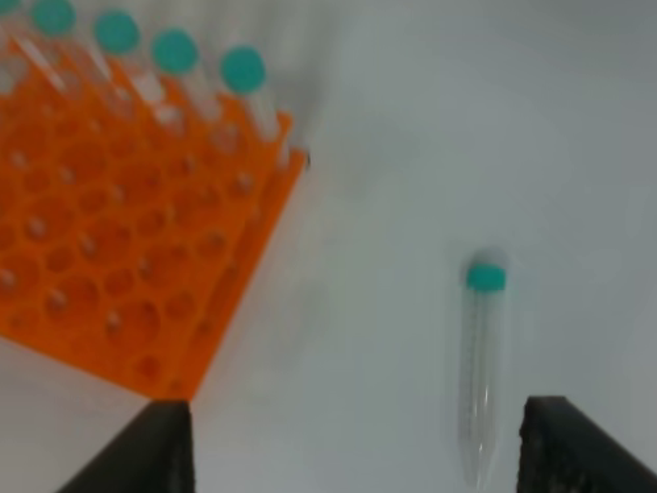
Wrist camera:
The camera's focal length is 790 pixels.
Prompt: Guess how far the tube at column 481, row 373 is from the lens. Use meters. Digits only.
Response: 0.410

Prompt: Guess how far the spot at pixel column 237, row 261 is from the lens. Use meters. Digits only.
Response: 0.429

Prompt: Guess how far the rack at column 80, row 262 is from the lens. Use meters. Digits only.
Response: 0.408

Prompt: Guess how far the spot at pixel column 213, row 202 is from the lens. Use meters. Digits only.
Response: 0.413

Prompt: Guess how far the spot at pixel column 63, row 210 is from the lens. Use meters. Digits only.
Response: 0.424

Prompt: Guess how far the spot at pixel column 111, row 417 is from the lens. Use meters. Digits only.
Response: 0.428

